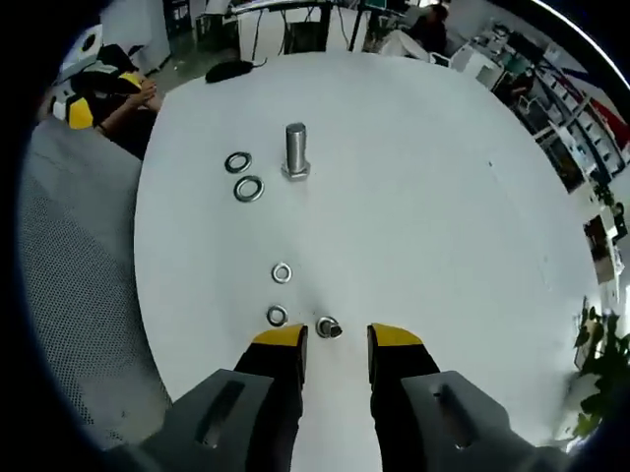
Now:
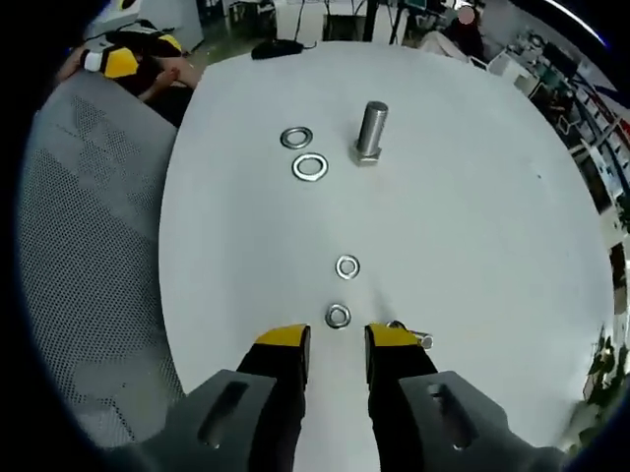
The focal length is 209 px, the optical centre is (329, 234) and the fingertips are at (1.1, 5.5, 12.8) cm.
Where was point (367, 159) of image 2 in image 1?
[297, 175]
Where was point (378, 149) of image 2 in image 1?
[307, 165]
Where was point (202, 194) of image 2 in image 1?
[164, 220]
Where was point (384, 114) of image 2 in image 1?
[303, 134]
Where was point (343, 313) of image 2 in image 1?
[282, 313]
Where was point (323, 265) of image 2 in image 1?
[262, 273]
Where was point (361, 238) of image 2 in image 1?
[300, 245]
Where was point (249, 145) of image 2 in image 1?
[199, 173]
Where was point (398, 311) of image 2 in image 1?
[331, 308]
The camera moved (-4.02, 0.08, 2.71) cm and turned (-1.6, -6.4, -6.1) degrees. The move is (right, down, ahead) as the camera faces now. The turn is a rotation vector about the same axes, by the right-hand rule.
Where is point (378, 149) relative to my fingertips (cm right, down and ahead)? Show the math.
Same point in image 1: (307, 165)
Lens distortion: too large to triangulate
Depth by eye ≈ 19.7 cm
Right of the camera ≈ 5.0 cm
Down from the camera ≈ -8.6 cm
Offset = (right, down, depth) - fingertips = (5.0, -8.6, 19.7) - (1.1, 5.5, 12.8) = (3.9, -14.1, 6.9) cm
Between the fingers? no
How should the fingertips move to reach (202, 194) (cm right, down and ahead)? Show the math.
Same point in image 1: (164, 220)
Lens distortion: too large to triangulate
Depth by eye ≈ 18.6 cm
Right of the camera ≈ -13.3 cm
Down from the camera ≈ -4.2 cm
Offset = (right, down, depth) - fingertips = (-13.3, -4.2, 18.6) - (1.1, 5.5, 12.8) = (-14.4, -9.7, 5.8) cm
Between the fingers? no
